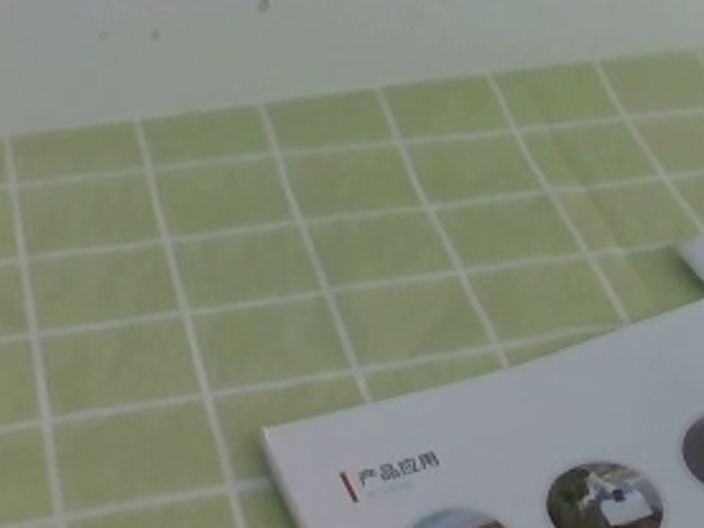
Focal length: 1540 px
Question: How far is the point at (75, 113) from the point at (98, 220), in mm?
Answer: approximately 62 mm

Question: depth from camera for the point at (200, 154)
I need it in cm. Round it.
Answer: approximately 60 cm

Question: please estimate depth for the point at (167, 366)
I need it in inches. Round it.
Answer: approximately 20 in

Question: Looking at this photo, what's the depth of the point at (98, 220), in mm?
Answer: approximately 568 mm

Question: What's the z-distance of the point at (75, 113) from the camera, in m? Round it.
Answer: approximately 0.61 m

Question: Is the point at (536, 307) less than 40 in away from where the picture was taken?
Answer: yes

